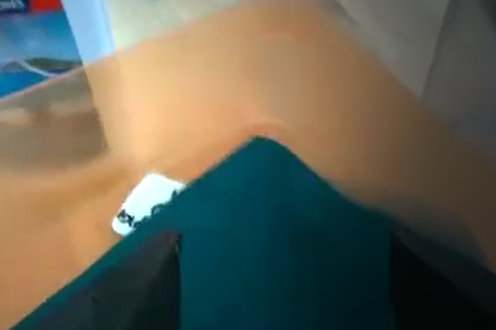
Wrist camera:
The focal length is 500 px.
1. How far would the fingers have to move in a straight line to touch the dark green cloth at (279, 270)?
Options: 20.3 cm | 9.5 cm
9.5 cm
